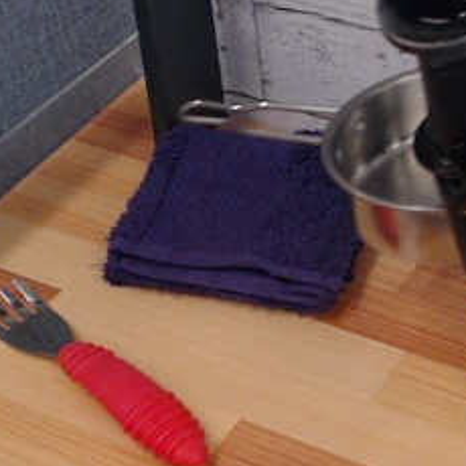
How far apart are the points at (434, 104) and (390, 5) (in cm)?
3.2
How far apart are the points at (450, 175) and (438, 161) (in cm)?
2.0
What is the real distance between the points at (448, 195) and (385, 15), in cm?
6.3
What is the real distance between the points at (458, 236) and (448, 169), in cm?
2.6
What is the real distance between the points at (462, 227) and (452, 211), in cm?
0.8
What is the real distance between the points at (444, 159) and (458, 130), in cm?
3.5
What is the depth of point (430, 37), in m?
0.328
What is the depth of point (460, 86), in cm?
34.8
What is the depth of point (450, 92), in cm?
34.9
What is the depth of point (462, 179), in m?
0.360
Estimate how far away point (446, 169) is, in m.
0.403
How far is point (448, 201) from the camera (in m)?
0.378
